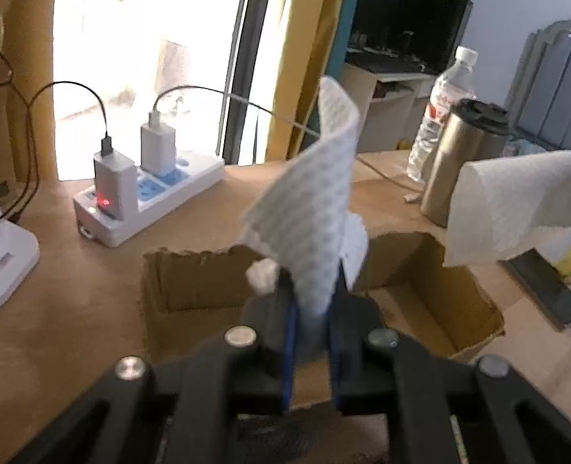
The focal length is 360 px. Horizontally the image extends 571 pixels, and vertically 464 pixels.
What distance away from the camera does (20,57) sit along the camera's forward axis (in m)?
0.319

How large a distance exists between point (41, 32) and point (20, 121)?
117mm

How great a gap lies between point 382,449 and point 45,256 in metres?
0.338

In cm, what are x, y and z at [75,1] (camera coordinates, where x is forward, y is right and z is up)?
(115.5, -98.1, 98.7)

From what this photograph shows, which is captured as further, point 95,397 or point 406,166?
point 406,166

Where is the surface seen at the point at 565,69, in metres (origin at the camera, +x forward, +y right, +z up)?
(1.429, 1.625, 0.880)

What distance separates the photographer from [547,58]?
145.9cm

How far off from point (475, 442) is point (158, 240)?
340mm

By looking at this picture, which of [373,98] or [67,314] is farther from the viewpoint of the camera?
[373,98]

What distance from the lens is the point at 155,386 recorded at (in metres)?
0.074

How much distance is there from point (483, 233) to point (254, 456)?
0.191 meters

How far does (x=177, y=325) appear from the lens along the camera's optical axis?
10.73 inches

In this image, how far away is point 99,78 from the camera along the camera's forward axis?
149.9cm

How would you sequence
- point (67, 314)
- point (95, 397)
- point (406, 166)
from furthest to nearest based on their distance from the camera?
point (406, 166), point (67, 314), point (95, 397)

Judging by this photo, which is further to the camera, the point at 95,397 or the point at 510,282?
the point at 510,282

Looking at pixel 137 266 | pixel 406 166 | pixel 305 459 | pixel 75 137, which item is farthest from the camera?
pixel 75 137

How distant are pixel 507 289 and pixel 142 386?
0.433m

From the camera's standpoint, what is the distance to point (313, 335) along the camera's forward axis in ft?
0.355

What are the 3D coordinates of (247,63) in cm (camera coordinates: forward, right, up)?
(117.9, -14.3, 60.0)

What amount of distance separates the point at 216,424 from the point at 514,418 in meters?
0.058

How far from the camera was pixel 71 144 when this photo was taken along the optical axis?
1671 mm

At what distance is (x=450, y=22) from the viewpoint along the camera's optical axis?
56.66 inches

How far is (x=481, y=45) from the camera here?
1.638 meters
